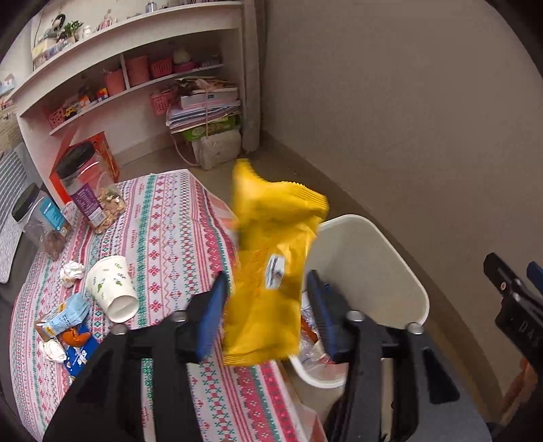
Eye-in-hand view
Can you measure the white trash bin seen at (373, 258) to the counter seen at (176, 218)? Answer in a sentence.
The distance from the white trash bin seen at (373, 258) to the counter seen at (176, 218) is 357 mm.
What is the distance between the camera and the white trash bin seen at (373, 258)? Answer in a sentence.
Along the camera's viewing axis, the white trash bin seen at (373, 258) is 338 mm out.
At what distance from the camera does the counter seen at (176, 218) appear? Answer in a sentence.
The camera sees the counter seen at (176, 218) at a depth of 341 mm.
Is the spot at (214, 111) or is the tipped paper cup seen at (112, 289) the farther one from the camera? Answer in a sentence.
Checking the spot at (214, 111) against the tipped paper cup seen at (112, 289), the farther from the camera turns out to be the spot at (214, 111).
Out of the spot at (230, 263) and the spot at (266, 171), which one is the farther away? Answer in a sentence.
Measured from the camera, the farther of the spot at (230, 263) and the spot at (266, 171) is the spot at (266, 171).
